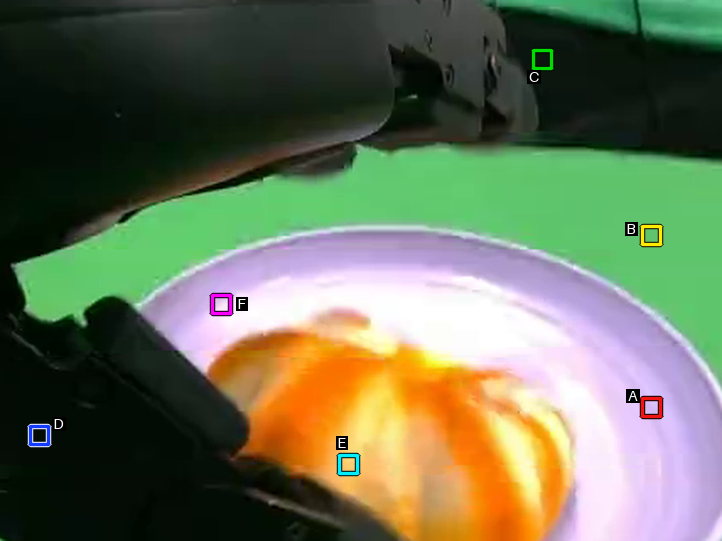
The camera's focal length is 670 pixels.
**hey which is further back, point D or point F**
Point F

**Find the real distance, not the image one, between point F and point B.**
26.3 centimetres

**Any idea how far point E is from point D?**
7.7 centimetres

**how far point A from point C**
76.5 centimetres

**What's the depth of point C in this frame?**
89.9 centimetres

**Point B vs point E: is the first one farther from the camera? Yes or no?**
Yes

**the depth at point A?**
22.6 centimetres

